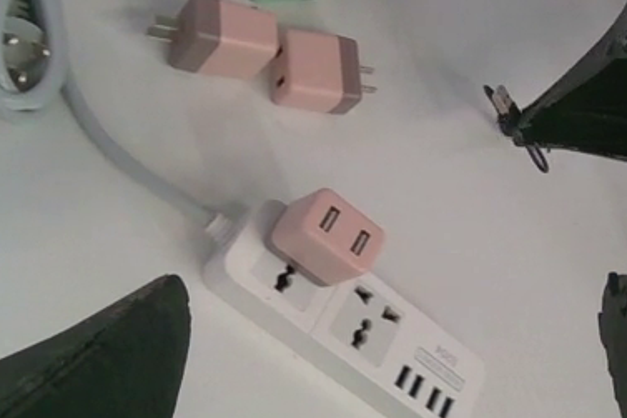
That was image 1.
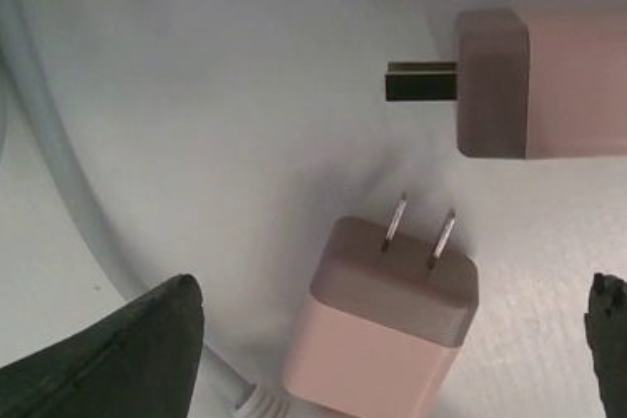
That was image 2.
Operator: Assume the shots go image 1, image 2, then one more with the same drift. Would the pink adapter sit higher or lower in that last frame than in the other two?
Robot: Lower.
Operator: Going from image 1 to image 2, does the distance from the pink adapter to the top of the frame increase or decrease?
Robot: Increase.
